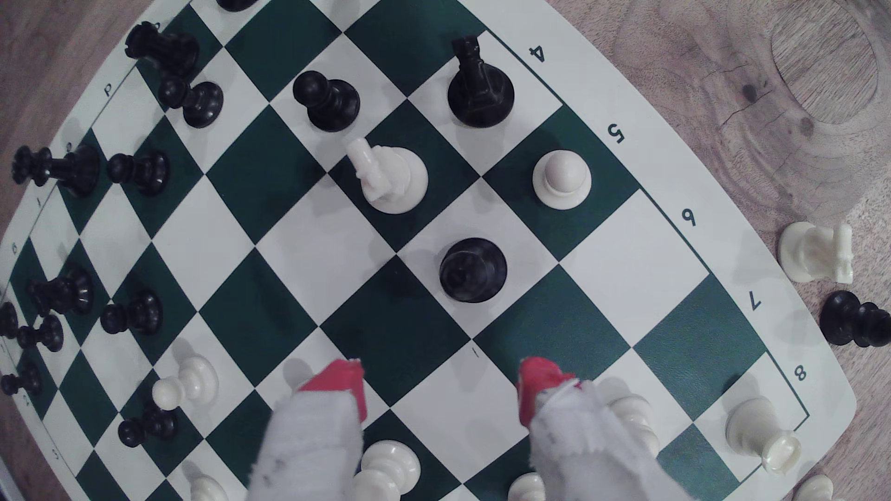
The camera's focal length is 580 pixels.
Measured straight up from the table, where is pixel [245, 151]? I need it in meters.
Its height is 0.000 m.
